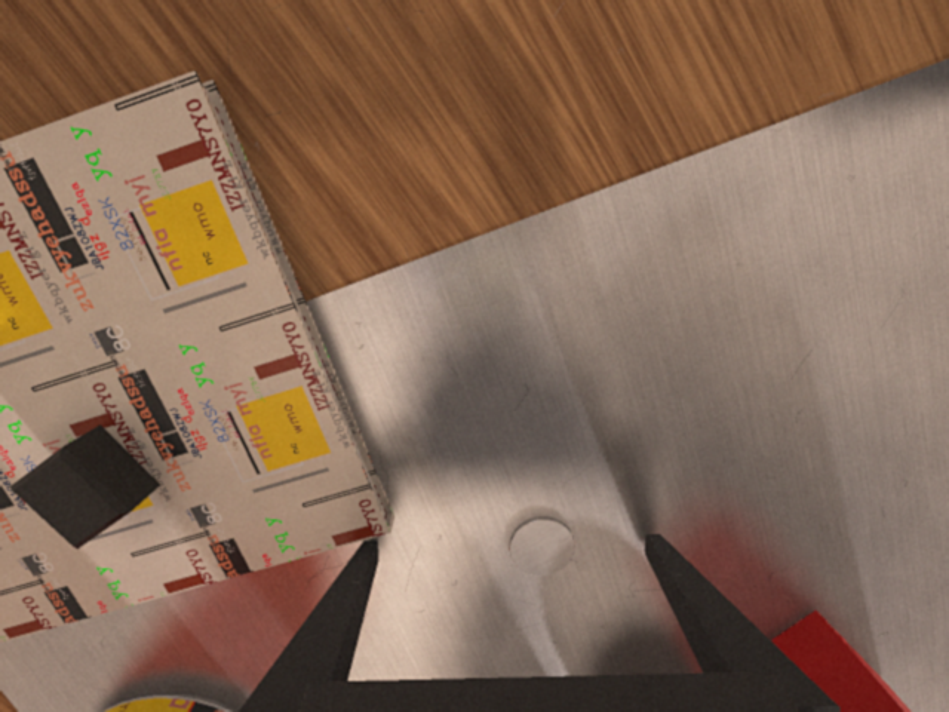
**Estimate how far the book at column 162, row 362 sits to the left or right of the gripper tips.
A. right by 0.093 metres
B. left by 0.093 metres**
B

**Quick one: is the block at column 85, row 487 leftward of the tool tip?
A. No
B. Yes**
B

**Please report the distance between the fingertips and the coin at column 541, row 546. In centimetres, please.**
0.9 centimetres

